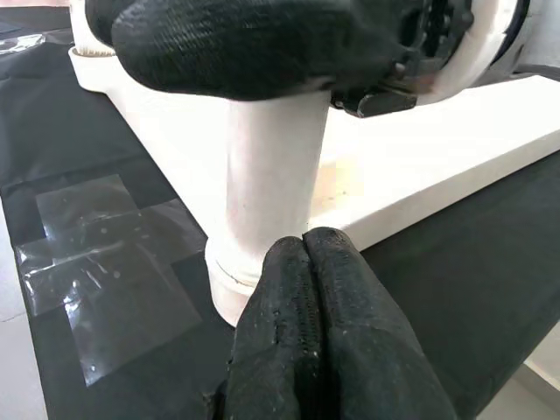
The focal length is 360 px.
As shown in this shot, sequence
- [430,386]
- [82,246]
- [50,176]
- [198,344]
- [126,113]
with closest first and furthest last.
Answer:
[430,386]
[198,344]
[82,246]
[50,176]
[126,113]

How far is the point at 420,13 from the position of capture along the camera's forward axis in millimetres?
78

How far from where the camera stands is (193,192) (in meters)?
0.214

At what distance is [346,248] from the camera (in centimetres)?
8.1

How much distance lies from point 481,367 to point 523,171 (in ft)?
0.730

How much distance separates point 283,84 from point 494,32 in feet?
0.187

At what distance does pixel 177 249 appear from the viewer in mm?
198

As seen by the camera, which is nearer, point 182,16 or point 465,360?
point 182,16

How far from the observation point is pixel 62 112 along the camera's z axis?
301 millimetres

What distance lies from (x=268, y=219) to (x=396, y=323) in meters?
0.075

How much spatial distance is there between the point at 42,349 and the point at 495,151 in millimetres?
306

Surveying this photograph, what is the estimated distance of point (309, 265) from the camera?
0.076 meters

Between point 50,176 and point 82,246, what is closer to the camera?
point 82,246

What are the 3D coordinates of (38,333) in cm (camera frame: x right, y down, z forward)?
(-10.9, 5.3, 15.3)

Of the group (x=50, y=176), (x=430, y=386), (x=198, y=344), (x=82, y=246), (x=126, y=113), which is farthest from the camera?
(x=126, y=113)

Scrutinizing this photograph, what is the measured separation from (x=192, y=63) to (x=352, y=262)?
0.159ft

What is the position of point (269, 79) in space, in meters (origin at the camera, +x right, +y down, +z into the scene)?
(-0.003, -0.024, 0.063)

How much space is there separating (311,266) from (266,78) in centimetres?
3.9

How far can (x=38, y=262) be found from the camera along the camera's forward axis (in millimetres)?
181

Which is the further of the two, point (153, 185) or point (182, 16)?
point (153, 185)

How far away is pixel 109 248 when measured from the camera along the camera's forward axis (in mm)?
194

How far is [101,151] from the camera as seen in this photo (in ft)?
0.864

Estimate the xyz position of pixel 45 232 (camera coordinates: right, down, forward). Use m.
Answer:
(-0.137, 0.011, 0.198)
